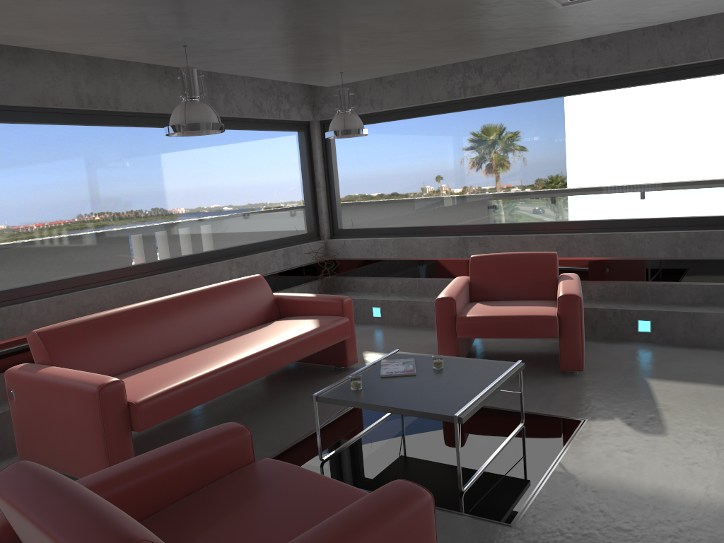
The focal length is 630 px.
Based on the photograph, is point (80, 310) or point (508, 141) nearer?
point (80, 310)

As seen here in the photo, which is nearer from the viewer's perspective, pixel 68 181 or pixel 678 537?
pixel 678 537

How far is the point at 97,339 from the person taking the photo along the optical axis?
4384mm

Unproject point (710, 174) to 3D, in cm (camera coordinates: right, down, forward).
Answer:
(319, -89, 575)

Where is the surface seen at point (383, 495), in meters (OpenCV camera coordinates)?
(0.07, 0.72, 2.02)

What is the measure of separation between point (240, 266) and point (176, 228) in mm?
850

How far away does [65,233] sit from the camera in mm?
5222

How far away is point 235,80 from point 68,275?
8.96ft

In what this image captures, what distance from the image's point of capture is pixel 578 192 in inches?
252

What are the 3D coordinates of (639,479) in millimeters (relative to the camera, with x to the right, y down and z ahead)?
(1464, 1099, 3308)

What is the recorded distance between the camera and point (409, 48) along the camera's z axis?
15.7 feet

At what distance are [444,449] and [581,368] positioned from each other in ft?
5.53

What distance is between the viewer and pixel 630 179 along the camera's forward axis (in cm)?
612

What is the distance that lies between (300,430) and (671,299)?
3794 millimetres

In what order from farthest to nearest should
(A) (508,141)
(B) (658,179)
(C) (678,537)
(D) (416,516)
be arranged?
(A) (508,141), (B) (658,179), (C) (678,537), (D) (416,516)

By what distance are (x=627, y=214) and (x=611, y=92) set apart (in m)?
1.20

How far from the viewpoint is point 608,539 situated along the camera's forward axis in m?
2.81

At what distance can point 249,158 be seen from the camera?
706 centimetres

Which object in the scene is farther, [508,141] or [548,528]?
[508,141]

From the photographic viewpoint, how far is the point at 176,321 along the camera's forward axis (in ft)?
16.2

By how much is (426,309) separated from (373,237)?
1303 millimetres

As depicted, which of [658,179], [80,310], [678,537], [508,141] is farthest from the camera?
[508,141]

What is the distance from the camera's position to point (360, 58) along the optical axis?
16.4 feet
